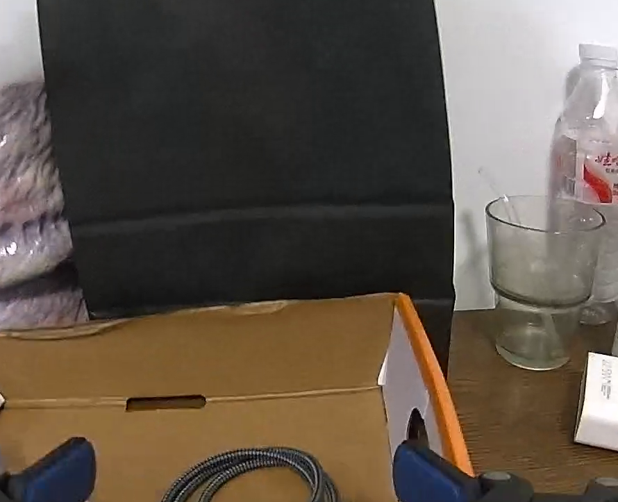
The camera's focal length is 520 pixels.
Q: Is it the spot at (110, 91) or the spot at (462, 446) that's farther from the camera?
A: The spot at (110, 91)
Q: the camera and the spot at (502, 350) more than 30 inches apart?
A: No
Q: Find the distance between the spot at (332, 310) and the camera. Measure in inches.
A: 12.3 inches
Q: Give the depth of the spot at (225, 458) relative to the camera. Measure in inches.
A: 10.4 inches
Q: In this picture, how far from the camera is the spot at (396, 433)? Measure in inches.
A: 10.7 inches
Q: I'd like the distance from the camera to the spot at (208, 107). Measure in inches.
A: 11.8 inches
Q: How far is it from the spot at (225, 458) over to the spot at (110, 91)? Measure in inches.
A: 9.2 inches
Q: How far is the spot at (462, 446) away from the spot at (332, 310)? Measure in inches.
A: 5.6 inches
